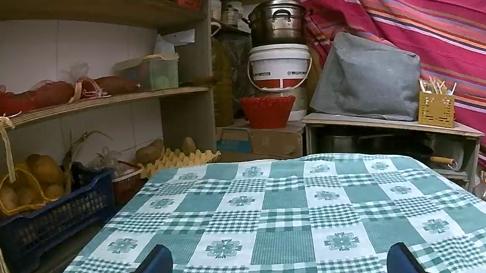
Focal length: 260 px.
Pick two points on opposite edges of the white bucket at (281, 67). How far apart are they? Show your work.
True size ~ 30.4 cm
Edge pixels: (247, 68), (310, 68)
Size in the image = 310 - 247 = 63 px
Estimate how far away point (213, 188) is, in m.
0.55
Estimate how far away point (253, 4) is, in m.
1.27
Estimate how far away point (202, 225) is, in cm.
40.1
